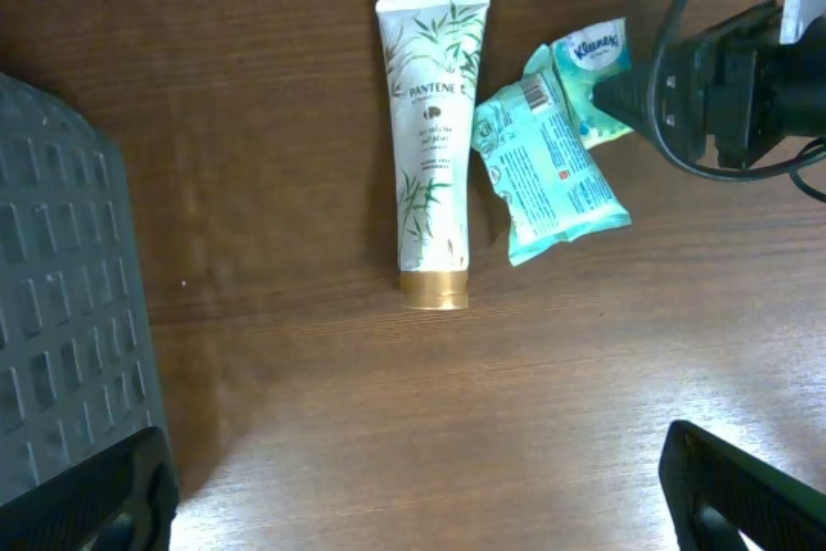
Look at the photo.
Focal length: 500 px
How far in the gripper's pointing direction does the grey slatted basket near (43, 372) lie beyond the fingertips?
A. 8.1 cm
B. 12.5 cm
B

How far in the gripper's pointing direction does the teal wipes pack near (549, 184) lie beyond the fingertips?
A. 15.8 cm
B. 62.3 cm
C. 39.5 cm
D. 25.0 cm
D

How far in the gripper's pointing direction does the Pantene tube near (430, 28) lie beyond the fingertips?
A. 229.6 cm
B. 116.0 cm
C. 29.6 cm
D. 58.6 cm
C

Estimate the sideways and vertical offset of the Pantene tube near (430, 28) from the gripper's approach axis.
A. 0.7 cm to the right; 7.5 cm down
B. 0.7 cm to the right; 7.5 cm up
B

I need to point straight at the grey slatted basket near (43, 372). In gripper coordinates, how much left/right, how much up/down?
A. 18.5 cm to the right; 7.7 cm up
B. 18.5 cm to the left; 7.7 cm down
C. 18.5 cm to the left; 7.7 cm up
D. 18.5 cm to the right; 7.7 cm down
B

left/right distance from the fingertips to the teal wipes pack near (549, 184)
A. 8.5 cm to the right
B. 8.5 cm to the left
A

